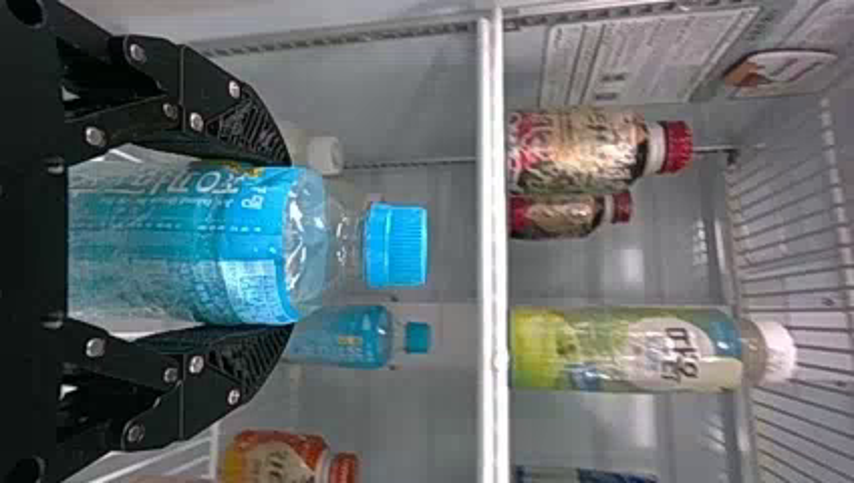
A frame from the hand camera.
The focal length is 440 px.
Suppose the wrist-camera picture is spun 180 degrees. Of the blue-capped bottle @ (x=353, y=337) or the cap @ (x=395, y=226), which ends up closer to the image's top? Answer: The blue-capped bottle
Moving straight at a fixed speed, which of the blue-capped bottle @ (x=353, y=337) or the cap @ (x=395, y=226) would take the camera fewer seconds to touch? Answer: The cap
